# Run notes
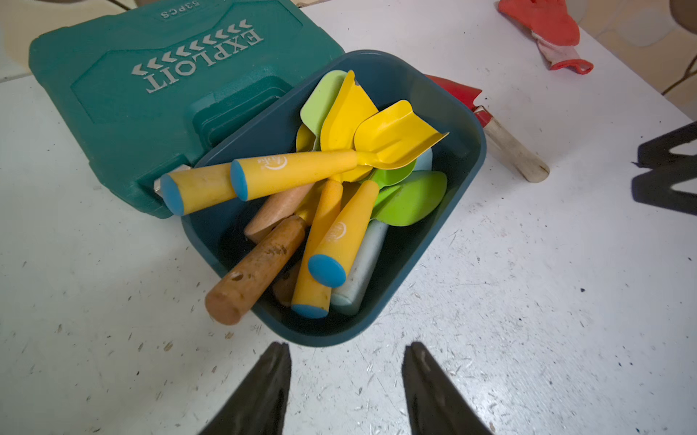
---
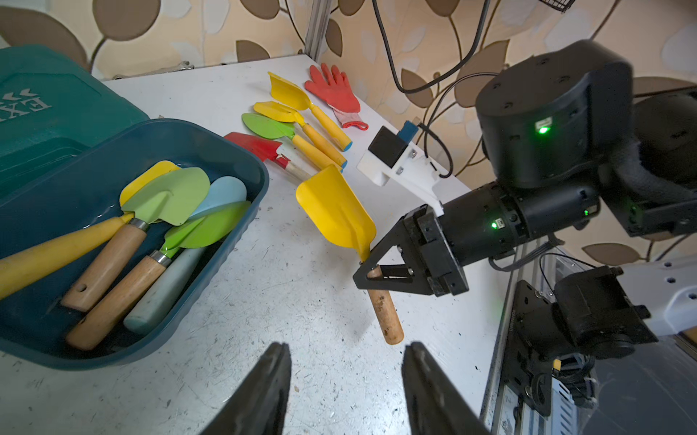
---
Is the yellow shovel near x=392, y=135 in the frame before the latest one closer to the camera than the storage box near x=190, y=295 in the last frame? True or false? false
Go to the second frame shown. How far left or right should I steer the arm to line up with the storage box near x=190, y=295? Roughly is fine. left by 14 cm
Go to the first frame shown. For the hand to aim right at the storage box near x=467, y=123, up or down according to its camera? up
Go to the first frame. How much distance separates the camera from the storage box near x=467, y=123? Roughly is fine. 23 cm
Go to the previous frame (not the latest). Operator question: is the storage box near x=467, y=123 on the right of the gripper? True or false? true
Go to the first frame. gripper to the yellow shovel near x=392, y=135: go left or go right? right
